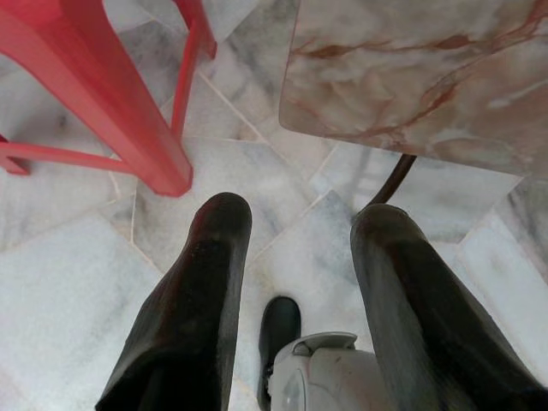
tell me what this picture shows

two dark gripper fingers point out over a pale marble-look tiled floor, with a red plastic piece of furniture and a brownish marbled surface nearby.

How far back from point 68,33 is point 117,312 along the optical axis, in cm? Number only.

34.0

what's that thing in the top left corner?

it looks like part of a red plastic stool, with its legs showing.

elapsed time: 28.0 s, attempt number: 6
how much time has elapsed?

28.0 s have elapsed.

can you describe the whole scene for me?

the camera looks down at a floor of pale, grey-veined tiles, with two black gripper fingers reaching in from the bottom. red plastic legs stand at the upper left, and a glossy brown and cream marbled surface fills the upper right. at the bottom, between the fingers, there's a whitish rounded object and a dark rounded shape beside it.

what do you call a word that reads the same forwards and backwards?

it's called a palindrome, like 'level'.

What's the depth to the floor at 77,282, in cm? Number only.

61.7

